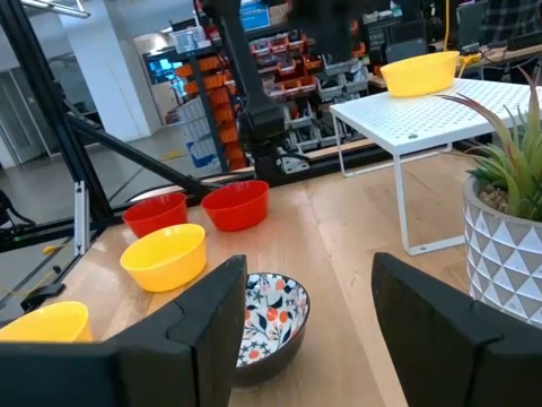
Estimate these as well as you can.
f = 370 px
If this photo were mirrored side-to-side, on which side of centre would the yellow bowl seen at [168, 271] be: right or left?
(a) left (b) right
(b)
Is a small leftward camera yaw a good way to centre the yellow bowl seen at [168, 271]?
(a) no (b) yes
(b)
